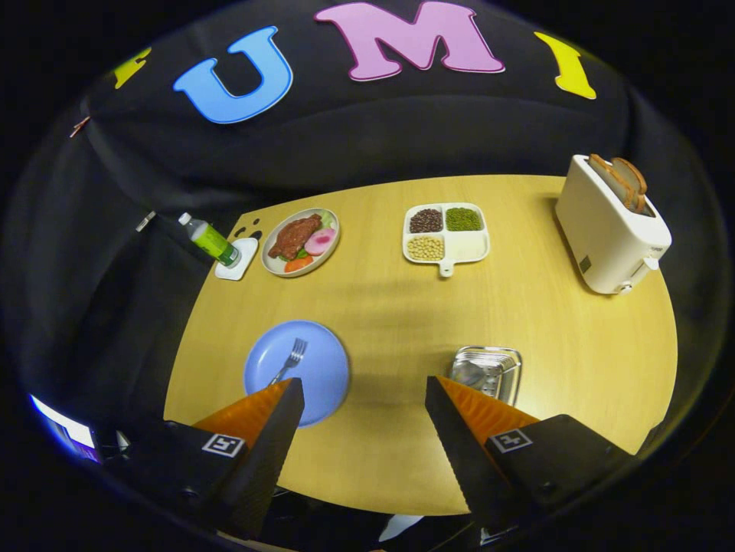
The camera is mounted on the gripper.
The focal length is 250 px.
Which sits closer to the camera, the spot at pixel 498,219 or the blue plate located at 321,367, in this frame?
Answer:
The blue plate located at 321,367.
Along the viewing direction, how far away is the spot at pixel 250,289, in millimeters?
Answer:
Approximately 539 mm.
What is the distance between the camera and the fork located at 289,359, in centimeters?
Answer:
Approximately 38.8 cm.
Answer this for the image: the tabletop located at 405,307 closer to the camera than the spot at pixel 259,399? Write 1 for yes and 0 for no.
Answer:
0
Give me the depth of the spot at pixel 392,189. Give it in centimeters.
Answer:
Approximately 60.6 cm.
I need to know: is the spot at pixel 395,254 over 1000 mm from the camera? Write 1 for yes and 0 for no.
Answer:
0
